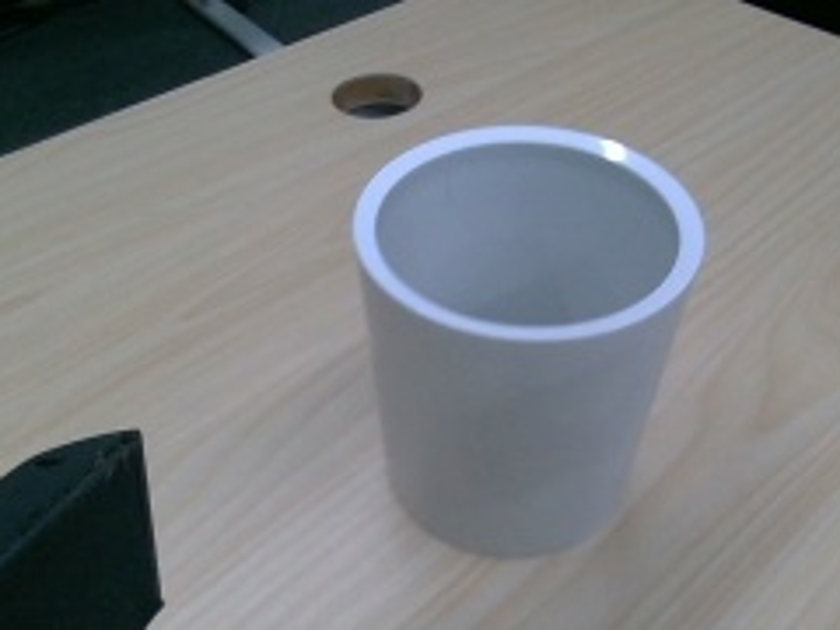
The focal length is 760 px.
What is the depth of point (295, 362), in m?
0.290
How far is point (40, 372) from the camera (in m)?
0.288
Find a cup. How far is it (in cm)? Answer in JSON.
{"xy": [526, 369], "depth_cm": 17.0}
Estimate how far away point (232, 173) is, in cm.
37.2
